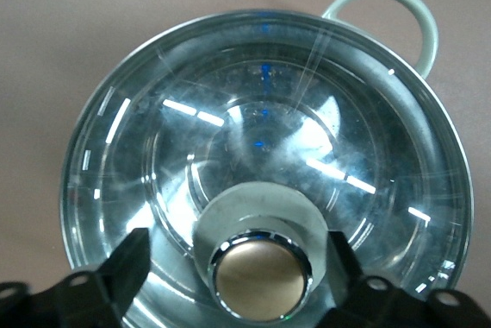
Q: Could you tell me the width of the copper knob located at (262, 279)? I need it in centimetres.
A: 3.7 cm.
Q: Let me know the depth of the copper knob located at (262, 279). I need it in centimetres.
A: 13.4 cm.
